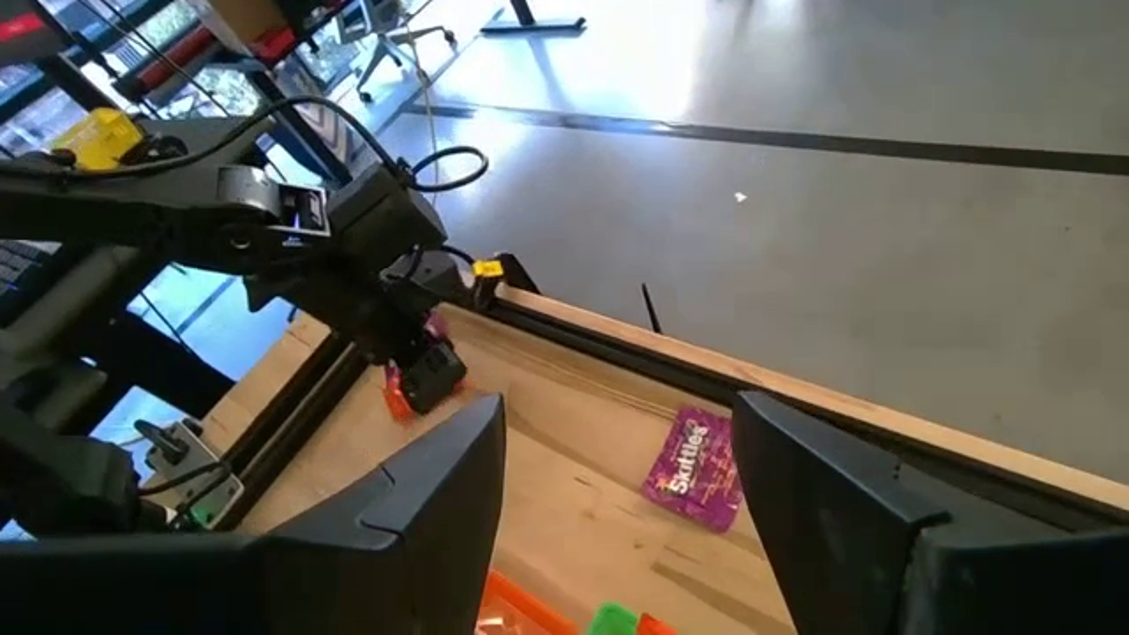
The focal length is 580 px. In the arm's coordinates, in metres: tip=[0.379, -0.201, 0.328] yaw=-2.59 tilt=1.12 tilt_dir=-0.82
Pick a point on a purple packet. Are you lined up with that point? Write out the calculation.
Purple packet: at (692, 485)
Where the gripper would land, going straight down: below the picture
Offset right in the picture ≈ -0.048 m
Offset up in the picture ≈ 0.135 m
Picture right, in the arm's axes = (cos(yaw), sin(yaw)) = (cos(-2.59), sin(-2.59)) = (-0.852, -0.524)
Picture up, in the arm's axes = (-sin(yaw), cos(yaw)) = (0.524, -0.852)
Move = offset right × picture right + offset up × picture up = -0.048 × (-0.852, -0.524) + 0.135 × (0.524, -0.852) = (0.112, -0.090) m
Target = tip + move = (0.379, -0.201) + (0.112, -0.090) = (0.491, -0.291) m
Distance to move = √(0.112² + (-0.090)²) = 0.144 m
Lined up (within 0.02 m)? 0.144 ≥ 0.02, so no
